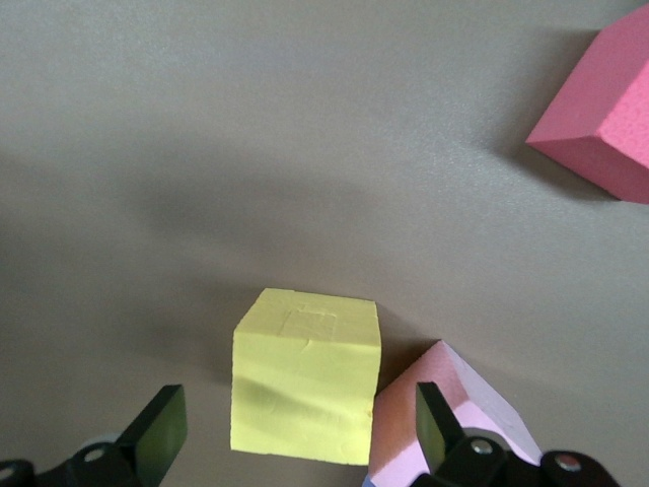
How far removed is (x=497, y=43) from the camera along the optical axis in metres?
0.184

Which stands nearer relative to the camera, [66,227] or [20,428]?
[66,227]

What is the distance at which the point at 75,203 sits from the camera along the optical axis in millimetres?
219

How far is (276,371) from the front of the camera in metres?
0.163

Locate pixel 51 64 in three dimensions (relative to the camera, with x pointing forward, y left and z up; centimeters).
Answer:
(20.4, 14.5, 9.5)

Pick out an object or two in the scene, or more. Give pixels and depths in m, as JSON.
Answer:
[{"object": "yellow block", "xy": [304, 376], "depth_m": 0.162}, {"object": "deep pink block", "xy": [603, 102], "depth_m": 0.141}]

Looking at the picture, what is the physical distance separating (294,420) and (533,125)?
6.97 inches

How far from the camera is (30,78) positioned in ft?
0.678

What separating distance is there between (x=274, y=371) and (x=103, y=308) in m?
0.130

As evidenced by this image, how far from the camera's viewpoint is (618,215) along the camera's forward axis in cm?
19.5

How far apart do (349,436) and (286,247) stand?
3.89 inches

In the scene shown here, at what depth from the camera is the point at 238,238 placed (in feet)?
0.706

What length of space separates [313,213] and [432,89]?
8.5cm

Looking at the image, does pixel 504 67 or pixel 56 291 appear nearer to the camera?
pixel 504 67

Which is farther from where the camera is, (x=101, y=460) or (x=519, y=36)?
(x=519, y=36)

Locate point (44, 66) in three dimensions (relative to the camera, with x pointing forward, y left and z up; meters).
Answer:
(0.205, 0.149, 0.094)

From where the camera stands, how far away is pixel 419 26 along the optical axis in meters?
0.186

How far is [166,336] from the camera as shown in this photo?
23.1cm
